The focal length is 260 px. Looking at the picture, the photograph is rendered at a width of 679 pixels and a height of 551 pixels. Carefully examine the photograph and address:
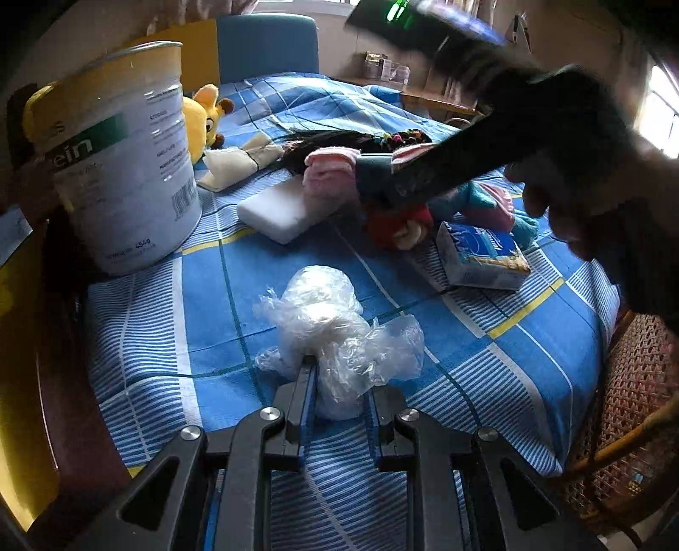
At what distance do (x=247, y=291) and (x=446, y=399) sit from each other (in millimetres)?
136

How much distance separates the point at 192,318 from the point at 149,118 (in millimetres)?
136

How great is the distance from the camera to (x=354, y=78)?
0.93 m

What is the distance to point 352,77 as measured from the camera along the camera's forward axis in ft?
3.18

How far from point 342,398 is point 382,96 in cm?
98.1

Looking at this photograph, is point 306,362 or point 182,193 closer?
point 306,362

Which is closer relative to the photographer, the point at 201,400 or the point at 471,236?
the point at 201,400

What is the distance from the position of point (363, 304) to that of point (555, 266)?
0.799 feet

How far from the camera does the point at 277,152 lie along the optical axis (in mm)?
277

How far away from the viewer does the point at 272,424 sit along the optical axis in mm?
70

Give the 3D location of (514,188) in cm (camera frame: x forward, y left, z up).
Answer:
(34.2, -30.2, 18.3)

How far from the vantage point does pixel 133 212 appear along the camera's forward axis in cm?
13.3

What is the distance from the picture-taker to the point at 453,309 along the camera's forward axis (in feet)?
0.54

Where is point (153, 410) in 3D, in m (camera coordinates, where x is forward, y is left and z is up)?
(0.097, 0.092, -0.057)

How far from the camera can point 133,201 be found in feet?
0.42

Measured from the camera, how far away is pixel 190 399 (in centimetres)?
10.6

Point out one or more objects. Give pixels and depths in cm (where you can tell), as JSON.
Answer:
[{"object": "tall white tin", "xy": [122, 178]}, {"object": "yellow plush toy", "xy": [203, 121], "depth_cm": 21.7}, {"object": "dark wig", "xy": [326, 142]}, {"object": "crumpled clear plastic bag", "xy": [335, 335]}, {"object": "folded cream cloth", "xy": [233, 163], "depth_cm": 23.5}, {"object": "bed", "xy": [203, 305], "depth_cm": 15.2}]

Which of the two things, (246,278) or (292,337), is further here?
(246,278)
